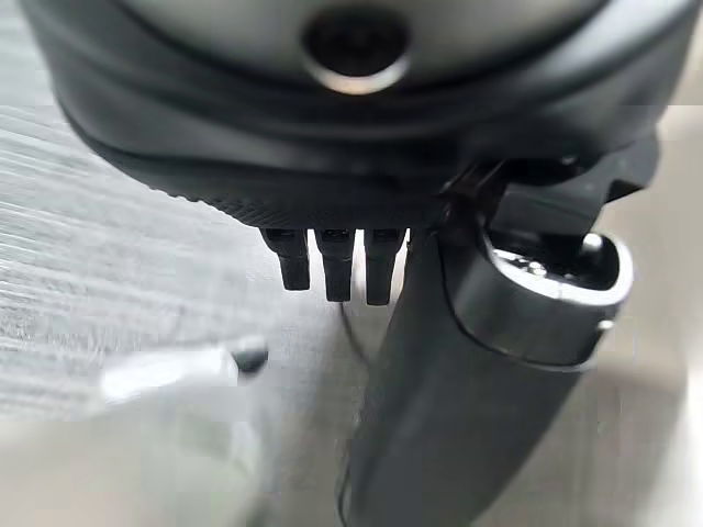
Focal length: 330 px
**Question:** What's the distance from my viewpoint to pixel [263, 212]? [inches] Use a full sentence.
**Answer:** Seen from the camera, pixel [263, 212] lies at a depth of 3 inches.

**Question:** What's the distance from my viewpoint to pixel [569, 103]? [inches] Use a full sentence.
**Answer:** Seen from the camera, pixel [569, 103] lies at a depth of 2 inches.

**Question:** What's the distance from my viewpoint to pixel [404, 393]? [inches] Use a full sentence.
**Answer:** Seen from the camera, pixel [404, 393] lies at a depth of 3 inches.

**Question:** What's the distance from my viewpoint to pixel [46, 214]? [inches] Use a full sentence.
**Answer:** Seen from the camera, pixel [46, 214] lies at a depth of 21 inches.

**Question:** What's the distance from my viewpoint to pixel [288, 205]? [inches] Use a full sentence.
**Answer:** Seen from the camera, pixel [288, 205] lies at a depth of 3 inches.

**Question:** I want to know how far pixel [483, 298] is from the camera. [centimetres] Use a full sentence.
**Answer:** The z-distance from the camera to pixel [483, 298] is 6 centimetres.

